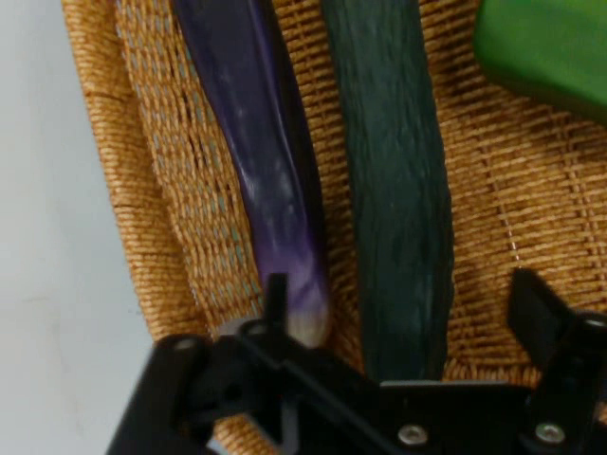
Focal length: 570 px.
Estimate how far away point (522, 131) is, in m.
0.232
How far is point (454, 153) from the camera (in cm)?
24.2
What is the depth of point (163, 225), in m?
0.237
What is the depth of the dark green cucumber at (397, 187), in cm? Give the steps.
True span ≈ 3.3 cm
Opposite edges: (352, 193), (447, 182)
Span in the image = √((447 − 352)² + (193 − 182)²) = 96 px
Depth = focal length × true span ÷ span in the image = 570 × 3.3 ÷ 96 = 19.6 cm
